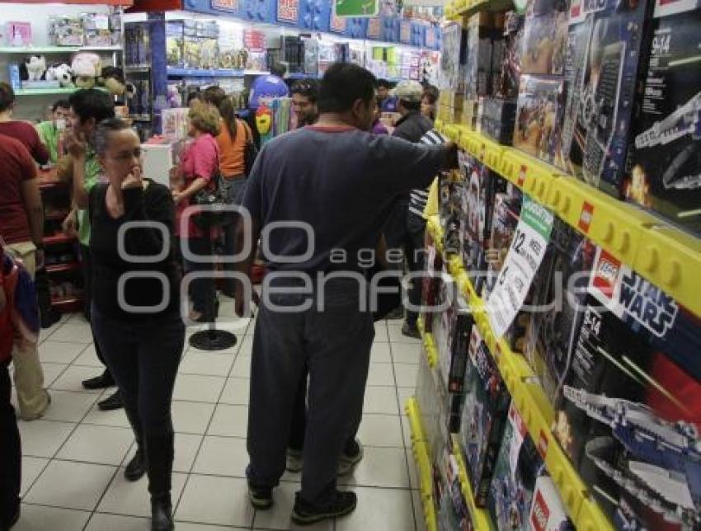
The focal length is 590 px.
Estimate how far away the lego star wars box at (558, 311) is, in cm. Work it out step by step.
Opposite edges: (583, 235), (543, 388)
Actual size: about 30.9 cm
Size in the image = sqrt((583 - 543)^2 + (388 - 235)^2) = 158 px
Depth = focal length * actual size / size in the image = 590 * 30.9 / 158 = 115.4 cm
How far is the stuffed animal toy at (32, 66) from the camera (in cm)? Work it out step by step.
Opposite edges: (34, 55), (34, 81)
Actual size: about 24.7 cm
Size in the image = 81 - 55 = 26 px
Depth = focal length * actual size / size in the image = 590 * 24.7 / 26 = 560.5 cm
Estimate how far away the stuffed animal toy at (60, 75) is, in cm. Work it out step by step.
Opposite edges: (45, 75), (72, 75)
Actual size: about 26.1 cm
Size in the image = 72 - 45 = 27 px
Depth = focal length * actual size / size in the image = 590 * 26.1 / 27 = 570.3 cm
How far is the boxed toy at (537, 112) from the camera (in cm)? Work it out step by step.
Opposite edges: (542, 76), (534, 156)
Actual size: about 17.1 cm
Size in the image = sqrt((542 - 534)^2 + (156 - 76)^2) = 80 px
Depth = focal length * actual size / size in the image = 590 * 17.1 / 80 = 126.1 cm
